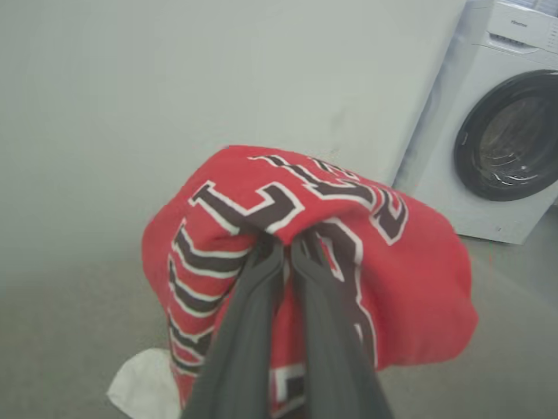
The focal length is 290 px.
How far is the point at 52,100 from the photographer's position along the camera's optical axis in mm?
361

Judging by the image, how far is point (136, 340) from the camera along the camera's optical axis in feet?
0.92

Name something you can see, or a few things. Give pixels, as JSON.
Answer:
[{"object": "washing machine", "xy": [489, 192]}]

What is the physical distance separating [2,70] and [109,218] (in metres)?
0.23

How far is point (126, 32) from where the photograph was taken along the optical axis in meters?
0.37

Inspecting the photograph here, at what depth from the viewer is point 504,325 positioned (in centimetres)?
37.5

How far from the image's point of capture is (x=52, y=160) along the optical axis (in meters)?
0.39

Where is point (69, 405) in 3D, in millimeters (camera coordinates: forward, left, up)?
(224, 160, -150)

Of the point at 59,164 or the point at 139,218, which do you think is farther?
the point at 139,218

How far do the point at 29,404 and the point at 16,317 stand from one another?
0.351 ft

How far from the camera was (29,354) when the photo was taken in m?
0.26

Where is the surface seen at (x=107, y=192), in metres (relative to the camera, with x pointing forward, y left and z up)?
(0.453, 0.263, 0.026)

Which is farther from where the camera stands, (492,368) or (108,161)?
(108,161)

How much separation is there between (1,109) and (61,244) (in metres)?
0.20

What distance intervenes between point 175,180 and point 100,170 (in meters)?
0.11

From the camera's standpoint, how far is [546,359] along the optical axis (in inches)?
13.15

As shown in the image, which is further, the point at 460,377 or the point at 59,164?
the point at 59,164

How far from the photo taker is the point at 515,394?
0.941 ft
